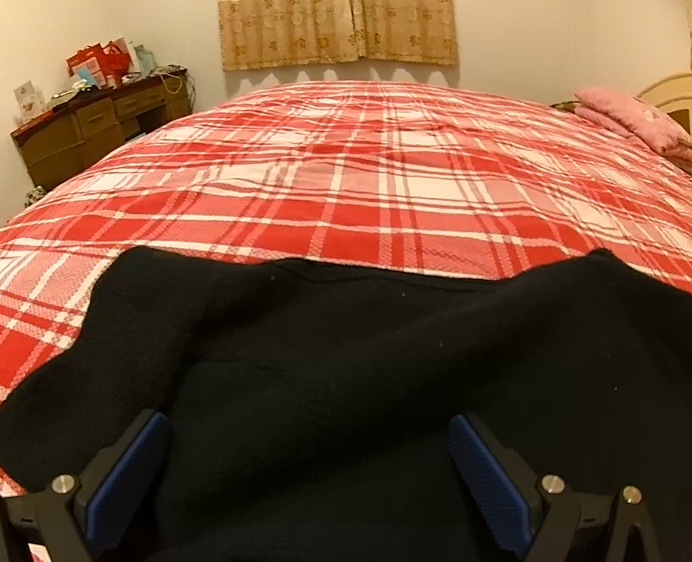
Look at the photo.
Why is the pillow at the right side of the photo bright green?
The pillow at the right side is not bright green; it is pink.
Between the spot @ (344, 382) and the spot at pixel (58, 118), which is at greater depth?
The spot at pixel (58, 118) is farther.
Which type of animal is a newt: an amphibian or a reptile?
A newt is an amphibian.
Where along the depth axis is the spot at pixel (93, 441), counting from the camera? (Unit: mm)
I'd say 80 mm.
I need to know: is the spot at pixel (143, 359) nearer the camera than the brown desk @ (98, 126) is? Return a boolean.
True
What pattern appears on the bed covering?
The bed covering has a plaid pattern.
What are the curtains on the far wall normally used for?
Curtains are normally used to block light and provide privacy at a window.
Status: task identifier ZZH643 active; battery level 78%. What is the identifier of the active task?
The identifier of the active task is ZZH643.
